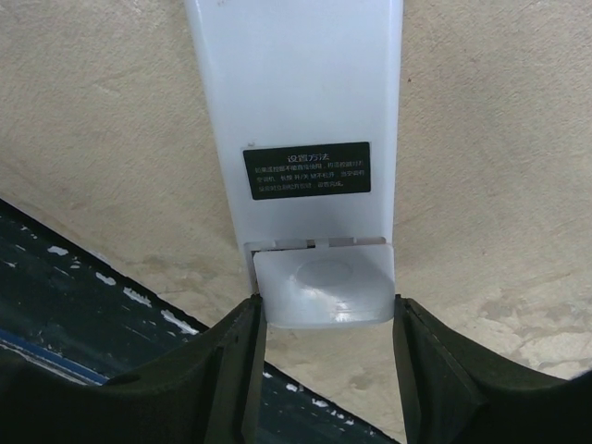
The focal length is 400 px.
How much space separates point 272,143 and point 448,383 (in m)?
0.078

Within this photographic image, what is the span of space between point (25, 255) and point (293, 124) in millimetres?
124

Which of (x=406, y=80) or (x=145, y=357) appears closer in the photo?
(x=406, y=80)

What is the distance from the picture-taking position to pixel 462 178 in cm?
13.8

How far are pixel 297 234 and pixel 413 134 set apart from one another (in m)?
0.051

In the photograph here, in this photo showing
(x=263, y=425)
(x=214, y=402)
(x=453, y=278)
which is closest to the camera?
(x=214, y=402)

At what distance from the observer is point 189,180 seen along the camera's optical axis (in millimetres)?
146

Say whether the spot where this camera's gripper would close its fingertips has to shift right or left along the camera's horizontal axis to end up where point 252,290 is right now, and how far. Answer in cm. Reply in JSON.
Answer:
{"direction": "left", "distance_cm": 2.9}

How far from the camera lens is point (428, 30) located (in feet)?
0.369

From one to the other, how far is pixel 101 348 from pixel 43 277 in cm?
4.5

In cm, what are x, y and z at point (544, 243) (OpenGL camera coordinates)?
(10.0, -0.9, -15.2)

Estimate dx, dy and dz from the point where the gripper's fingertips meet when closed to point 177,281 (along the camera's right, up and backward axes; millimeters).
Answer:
(-63, 3, -27)

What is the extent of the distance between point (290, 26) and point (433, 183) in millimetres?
72

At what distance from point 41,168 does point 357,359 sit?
6.12 inches

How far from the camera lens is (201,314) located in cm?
18.5

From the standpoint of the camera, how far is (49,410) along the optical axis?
4.0 cm

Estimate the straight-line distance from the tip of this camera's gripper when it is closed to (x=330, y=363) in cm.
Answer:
6.9

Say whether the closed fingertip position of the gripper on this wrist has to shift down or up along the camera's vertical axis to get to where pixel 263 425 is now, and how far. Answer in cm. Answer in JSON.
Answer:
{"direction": "down", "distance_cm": 8.9}

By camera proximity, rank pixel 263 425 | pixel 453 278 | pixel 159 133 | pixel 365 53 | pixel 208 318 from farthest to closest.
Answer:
pixel 263 425
pixel 208 318
pixel 453 278
pixel 159 133
pixel 365 53

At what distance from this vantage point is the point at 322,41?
0.103 meters

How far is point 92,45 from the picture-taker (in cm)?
12.3

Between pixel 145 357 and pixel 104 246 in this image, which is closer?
pixel 104 246

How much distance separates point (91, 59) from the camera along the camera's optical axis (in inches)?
4.92

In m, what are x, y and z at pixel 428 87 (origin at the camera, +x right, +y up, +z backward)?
(0.041, 0.042, -0.121)

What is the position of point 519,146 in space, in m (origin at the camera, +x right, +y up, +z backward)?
(0.076, 0.026, -0.130)

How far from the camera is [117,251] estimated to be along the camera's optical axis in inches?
6.55

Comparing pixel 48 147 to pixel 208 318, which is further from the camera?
pixel 208 318
